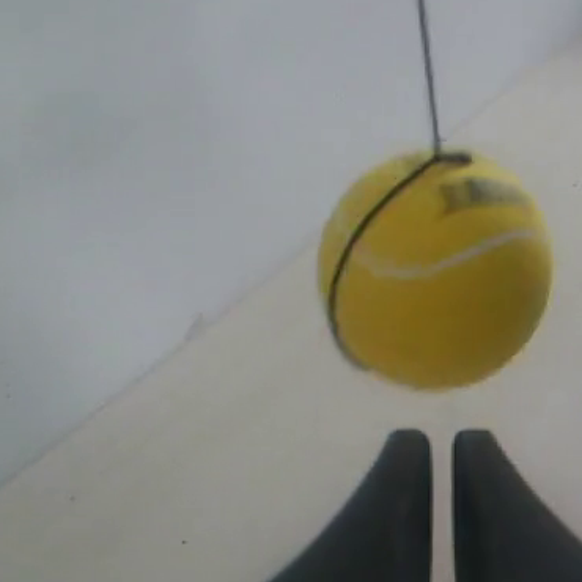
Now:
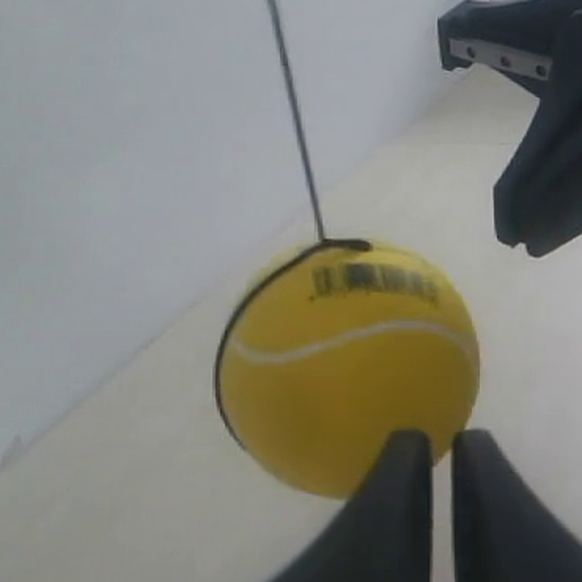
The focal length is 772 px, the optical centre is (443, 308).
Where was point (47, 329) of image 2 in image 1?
[230, 220]
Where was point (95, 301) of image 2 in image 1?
[270, 198]
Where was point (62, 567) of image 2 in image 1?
[232, 424]
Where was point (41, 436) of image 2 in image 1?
[222, 314]
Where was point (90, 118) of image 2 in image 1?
[273, 27]
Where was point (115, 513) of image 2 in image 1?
[277, 385]
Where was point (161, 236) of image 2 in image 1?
[330, 142]
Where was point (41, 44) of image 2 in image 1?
out of view
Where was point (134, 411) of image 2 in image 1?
[298, 299]
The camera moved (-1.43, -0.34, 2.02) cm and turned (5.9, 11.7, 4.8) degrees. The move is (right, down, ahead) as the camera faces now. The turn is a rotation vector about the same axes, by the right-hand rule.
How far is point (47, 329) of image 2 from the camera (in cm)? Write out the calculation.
Same point in image 1: (230, 220)
Lens distortion: small
Without the rotation = (230, 220) rotated by (-5.9, -11.7, -4.8) degrees = (45, 323)
Disparity in y = 323 - 329 = -6 px, too small to triangulate
Depth by eye ~ 50.5 cm
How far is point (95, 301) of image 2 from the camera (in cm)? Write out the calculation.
Same point in image 1: (270, 198)
Lens distortion: small
Without the rotation = (270, 198) rotated by (-5.9, -11.7, -4.8) degrees = (90, 296)
Disparity in x = 90 - 95 = -5 px, too small to triangulate
Depth by eye ~ 53.7 cm
